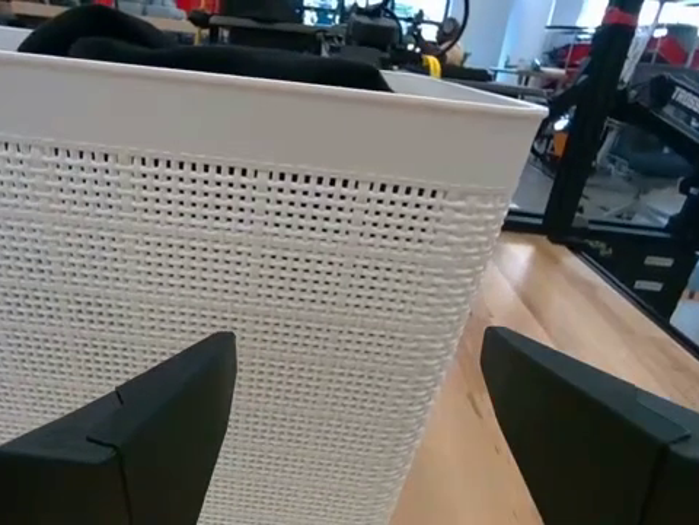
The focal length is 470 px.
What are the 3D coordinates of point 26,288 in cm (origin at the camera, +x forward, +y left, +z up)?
(15.6, 11.1, -0.9)

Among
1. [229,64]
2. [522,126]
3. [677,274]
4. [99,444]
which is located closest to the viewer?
[99,444]

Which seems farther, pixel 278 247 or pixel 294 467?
pixel 294 467

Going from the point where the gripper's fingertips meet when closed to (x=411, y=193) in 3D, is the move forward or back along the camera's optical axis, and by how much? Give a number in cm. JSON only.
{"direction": "forward", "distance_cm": 3.1}

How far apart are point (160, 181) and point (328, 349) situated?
3.10 inches

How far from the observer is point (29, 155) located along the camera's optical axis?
13.6cm

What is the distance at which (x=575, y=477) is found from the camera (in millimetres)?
79

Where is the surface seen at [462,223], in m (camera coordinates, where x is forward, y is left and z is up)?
(0.145, -0.034, 0.012)

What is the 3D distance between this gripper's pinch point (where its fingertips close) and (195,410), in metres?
0.043

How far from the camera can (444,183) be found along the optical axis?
0.140 metres

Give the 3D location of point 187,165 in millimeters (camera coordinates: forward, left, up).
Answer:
(137, 48, 29)

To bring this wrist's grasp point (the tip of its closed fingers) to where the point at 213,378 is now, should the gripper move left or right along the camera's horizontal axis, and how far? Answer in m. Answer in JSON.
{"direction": "left", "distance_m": 0.030}

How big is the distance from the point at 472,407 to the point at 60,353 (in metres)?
0.266

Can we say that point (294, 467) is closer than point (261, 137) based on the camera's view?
No

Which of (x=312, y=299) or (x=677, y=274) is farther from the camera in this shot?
(x=677, y=274)

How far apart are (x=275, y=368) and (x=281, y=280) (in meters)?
0.036

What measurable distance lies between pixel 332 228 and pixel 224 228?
34 millimetres

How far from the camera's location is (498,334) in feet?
0.358

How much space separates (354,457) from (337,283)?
7.9cm

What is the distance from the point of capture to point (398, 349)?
167 millimetres

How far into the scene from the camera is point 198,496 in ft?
0.269

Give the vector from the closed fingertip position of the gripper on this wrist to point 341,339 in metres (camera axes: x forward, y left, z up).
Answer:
(0.055, 0.007, -0.007)

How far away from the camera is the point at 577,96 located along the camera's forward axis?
703 millimetres

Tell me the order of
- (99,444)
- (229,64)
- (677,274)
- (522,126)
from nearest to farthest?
(99,444), (522,126), (229,64), (677,274)

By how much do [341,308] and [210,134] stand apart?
2.72 inches

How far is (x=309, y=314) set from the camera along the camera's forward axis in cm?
16.1

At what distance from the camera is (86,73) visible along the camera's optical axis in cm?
12.5
